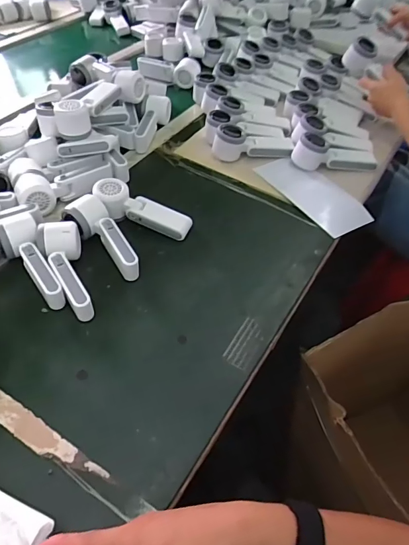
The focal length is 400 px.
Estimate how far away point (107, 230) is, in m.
0.585
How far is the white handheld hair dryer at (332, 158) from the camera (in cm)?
76.9
